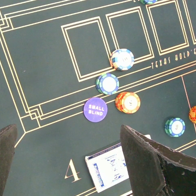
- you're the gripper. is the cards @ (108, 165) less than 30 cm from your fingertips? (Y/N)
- Y
